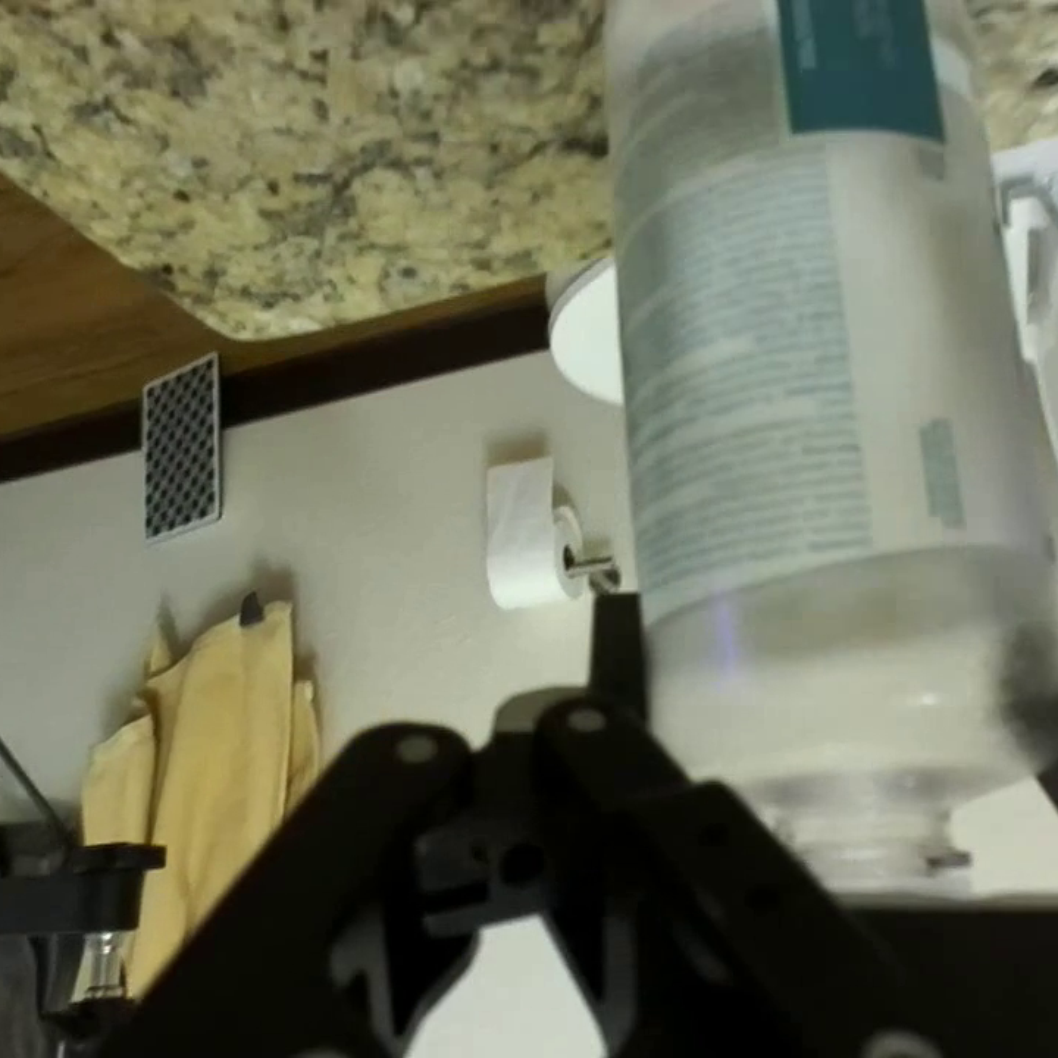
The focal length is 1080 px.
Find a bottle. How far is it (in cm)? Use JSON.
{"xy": [855, 619], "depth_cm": 12.7}
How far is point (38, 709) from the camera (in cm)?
174.4
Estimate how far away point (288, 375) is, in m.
1.788
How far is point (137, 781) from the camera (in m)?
1.552
